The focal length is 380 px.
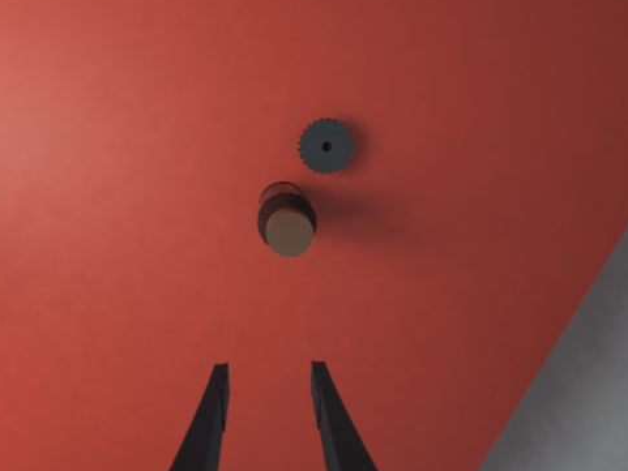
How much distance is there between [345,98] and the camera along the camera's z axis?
0.311 meters

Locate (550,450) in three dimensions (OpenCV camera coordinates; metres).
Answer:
(0.351, 0.325, 0.628)

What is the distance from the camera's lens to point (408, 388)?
0.400 meters

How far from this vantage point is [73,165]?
295 millimetres

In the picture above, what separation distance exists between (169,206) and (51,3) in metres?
0.174

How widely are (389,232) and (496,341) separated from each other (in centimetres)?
15.9

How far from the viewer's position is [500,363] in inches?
15.92

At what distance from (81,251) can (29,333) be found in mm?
102

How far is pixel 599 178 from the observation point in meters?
0.361

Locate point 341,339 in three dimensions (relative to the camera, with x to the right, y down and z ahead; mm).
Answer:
(23, 100, 374)

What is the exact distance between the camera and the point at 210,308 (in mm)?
347

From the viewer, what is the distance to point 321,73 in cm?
30.3

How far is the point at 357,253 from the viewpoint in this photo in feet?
1.152

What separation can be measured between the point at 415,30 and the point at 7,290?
0.414 m
